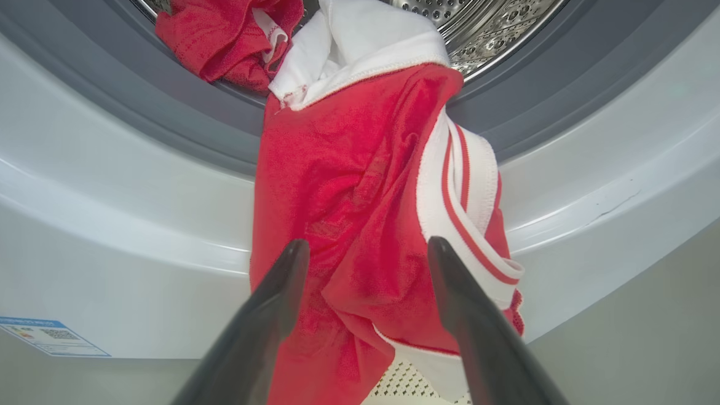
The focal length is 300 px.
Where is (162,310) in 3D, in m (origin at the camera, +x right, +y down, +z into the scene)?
(-0.177, 0.097, 0.271)

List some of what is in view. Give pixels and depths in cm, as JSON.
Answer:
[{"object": "blue label sticker", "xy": [45, 335], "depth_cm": 31.6}, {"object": "hanging garment", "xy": [356, 185], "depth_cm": 16.1}, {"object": "clothes", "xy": [226, 31], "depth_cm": 20.3}, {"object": "grey-blue gasket", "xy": [176, 125], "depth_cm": 16.9}]

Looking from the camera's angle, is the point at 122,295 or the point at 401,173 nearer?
the point at 401,173

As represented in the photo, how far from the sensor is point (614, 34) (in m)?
0.137

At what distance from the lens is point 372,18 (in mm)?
193

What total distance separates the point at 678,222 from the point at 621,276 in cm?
7.9

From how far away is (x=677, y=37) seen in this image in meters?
0.126

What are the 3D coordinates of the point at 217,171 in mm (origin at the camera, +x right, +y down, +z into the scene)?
(-85, -18, 179)

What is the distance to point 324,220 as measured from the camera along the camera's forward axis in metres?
0.166

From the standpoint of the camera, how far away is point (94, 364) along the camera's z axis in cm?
37.1

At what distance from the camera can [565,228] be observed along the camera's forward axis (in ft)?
0.693

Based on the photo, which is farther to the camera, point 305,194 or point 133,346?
point 133,346

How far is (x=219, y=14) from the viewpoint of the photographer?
0.681ft

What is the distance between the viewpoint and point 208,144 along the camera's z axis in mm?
175

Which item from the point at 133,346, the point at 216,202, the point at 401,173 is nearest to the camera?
the point at 401,173

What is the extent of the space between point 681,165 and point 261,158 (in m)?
0.250

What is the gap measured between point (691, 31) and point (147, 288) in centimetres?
37.5

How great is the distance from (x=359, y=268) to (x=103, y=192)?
0.167 metres
